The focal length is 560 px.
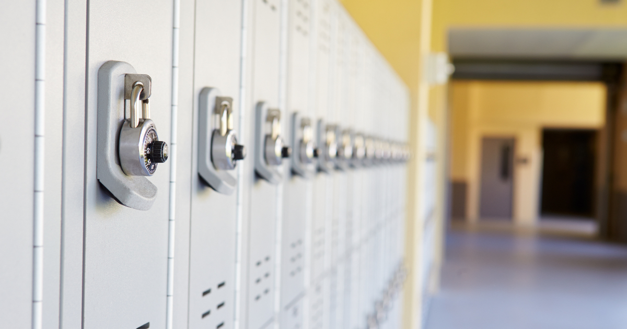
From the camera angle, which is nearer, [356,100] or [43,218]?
[43,218]

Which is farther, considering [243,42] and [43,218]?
[243,42]

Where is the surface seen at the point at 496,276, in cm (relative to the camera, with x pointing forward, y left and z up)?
(816, -269, -165)

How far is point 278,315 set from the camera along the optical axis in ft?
3.97

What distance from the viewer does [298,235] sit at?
4.42ft

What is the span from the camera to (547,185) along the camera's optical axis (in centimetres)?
2123

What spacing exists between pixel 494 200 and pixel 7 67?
1740cm

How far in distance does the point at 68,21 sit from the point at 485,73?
11.6 m

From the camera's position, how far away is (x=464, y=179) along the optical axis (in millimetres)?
15812

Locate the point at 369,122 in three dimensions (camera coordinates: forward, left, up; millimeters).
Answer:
(2320, -232, 176)

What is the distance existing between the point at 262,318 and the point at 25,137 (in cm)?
74

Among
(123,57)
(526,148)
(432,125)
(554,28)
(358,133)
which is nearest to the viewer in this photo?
(123,57)

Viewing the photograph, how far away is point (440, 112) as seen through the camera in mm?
8219

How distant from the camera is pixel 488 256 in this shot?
989 cm

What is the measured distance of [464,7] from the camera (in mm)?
7906

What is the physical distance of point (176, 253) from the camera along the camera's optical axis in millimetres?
703

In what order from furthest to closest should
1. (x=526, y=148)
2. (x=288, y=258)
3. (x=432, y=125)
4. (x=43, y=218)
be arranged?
(x=526, y=148)
(x=432, y=125)
(x=288, y=258)
(x=43, y=218)

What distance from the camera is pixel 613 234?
40.7 ft

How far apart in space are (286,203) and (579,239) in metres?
13.1

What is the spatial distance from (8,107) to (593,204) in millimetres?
21118

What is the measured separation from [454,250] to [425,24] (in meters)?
7.09

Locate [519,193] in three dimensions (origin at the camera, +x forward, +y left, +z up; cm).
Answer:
(1630, -605, -85)
